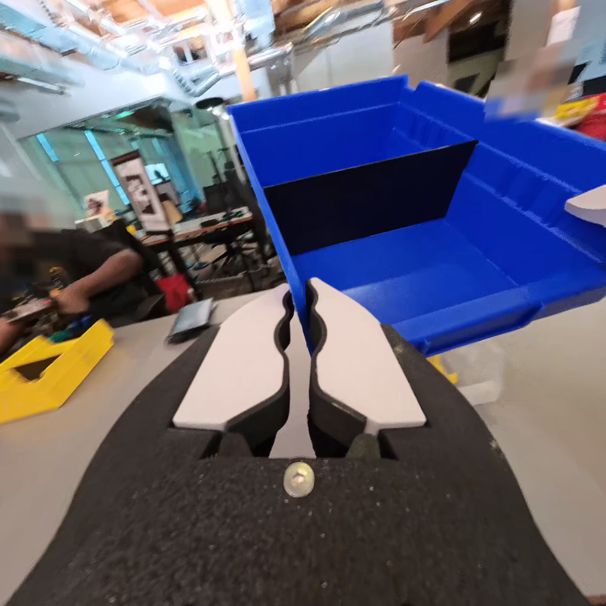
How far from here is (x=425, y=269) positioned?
0.775 ft

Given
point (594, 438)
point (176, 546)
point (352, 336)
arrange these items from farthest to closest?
point (594, 438) > point (352, 336) > point (176, 546)

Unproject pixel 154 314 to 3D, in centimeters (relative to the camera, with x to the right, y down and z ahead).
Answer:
(-76.4, 6.1, 130.6)

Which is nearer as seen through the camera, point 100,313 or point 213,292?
point 100,313

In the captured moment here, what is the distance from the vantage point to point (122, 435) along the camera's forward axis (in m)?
0.06

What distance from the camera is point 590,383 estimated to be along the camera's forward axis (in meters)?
0.38

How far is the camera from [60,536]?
0.04m

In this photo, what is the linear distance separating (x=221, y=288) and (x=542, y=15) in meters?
6.91

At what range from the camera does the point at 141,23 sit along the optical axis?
352.4 cm

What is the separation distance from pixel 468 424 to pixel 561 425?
437 millimetres

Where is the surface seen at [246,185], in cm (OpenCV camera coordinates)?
(-40.9, -84.7, 183.7)

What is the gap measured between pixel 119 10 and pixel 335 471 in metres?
6.18

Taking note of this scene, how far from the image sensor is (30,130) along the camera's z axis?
14.747 feet

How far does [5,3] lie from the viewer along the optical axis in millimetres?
2345

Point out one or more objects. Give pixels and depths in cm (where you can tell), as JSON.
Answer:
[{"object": "flat matte black divider", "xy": [360, 200], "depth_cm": 23.6}, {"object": "grey table", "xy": [98, 442]}]

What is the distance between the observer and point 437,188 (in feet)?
0.81

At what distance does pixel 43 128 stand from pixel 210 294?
4934 millimetres

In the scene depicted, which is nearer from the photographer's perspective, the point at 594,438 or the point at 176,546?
the point at 176,546
